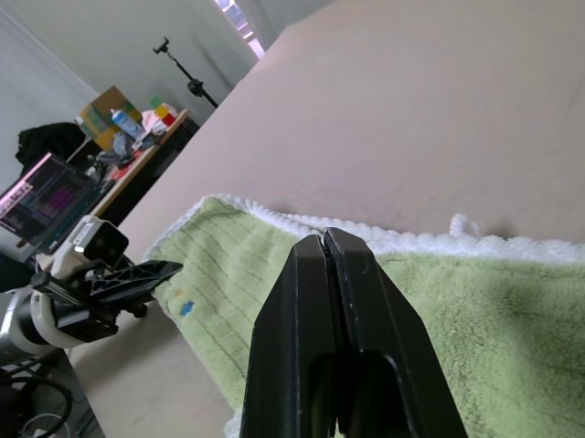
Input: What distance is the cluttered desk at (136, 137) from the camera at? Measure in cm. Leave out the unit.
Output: 151.4
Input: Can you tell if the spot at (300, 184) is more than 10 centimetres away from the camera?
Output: yes
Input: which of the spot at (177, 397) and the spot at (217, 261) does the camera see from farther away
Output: spot at (217, 261)
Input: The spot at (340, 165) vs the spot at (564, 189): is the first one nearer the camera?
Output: no
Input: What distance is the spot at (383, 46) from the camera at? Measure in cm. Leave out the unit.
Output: 38.7
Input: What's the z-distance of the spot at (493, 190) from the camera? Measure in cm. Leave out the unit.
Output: 17.9
